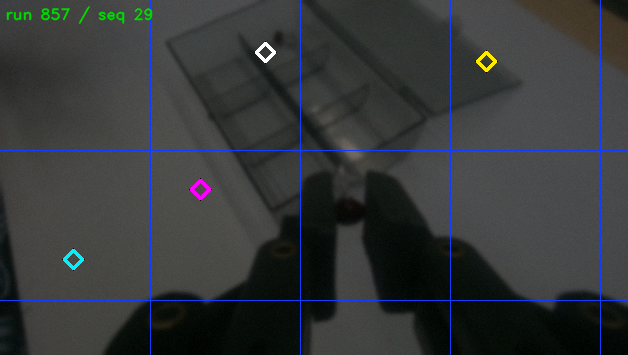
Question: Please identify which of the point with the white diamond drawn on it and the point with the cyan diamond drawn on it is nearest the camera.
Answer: point with the cyan diamond drawn on it

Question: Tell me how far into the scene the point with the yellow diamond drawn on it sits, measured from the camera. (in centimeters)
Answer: 30.3

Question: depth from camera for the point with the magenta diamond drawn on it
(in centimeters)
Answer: 25.1

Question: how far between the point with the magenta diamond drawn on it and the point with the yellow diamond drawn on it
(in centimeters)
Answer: 28.3

